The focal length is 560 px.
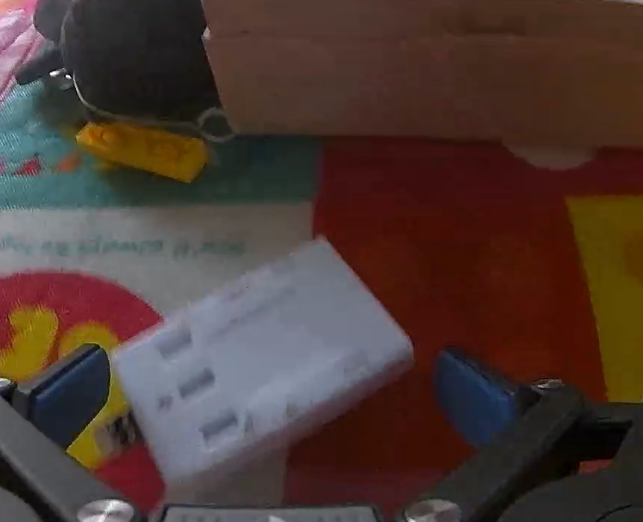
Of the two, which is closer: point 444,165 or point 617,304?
point 617,304

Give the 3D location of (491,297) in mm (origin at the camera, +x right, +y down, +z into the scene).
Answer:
(55, 12, 174)

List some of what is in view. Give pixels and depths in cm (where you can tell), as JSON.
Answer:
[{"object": "black plush toy", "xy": [136, 36], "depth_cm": 21.2}, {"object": "cardboard box", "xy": [456, 74], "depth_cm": 19.3}, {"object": "white plastic case", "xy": [263, 373]}]

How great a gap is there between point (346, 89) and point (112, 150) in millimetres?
102

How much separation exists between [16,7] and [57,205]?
0.771ft

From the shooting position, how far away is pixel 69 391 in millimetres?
107

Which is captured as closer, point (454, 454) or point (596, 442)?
point (596, 442)

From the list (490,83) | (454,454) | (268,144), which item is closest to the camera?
(454,454)

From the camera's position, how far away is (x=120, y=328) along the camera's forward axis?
18.0cm

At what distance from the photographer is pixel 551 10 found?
0.16 metres

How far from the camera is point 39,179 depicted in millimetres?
229

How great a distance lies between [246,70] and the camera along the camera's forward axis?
207mm

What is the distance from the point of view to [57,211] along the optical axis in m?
0.21

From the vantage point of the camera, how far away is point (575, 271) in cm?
17.5

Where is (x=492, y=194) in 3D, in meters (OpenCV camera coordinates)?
(0.063, -0.024, 0.198)

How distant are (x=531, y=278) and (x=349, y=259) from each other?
0.203 ft

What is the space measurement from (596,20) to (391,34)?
0.243 ft

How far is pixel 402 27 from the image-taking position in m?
0.18
